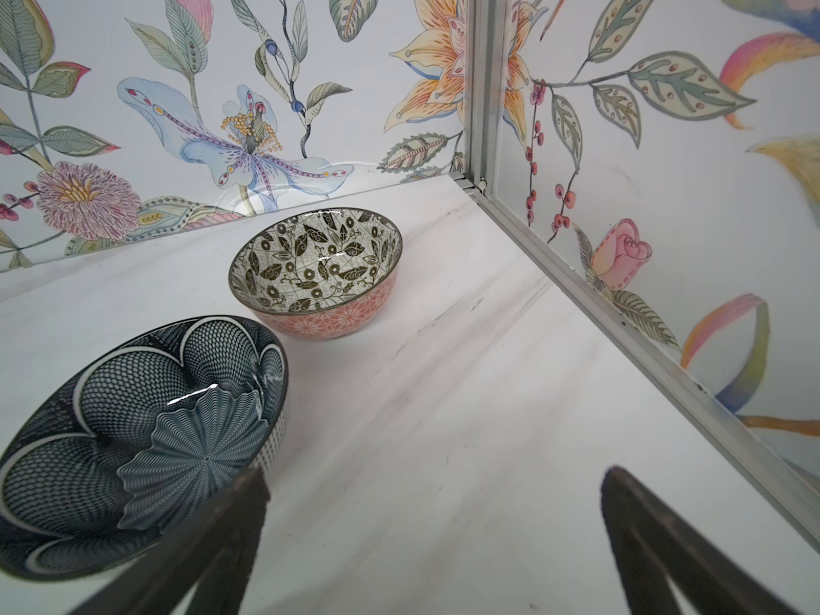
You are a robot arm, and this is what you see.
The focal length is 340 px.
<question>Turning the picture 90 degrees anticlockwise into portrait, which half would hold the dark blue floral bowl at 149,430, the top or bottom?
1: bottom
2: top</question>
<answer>1</answer>
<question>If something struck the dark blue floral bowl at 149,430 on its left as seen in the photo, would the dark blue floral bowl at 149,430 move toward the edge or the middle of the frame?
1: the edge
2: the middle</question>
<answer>2</answer>
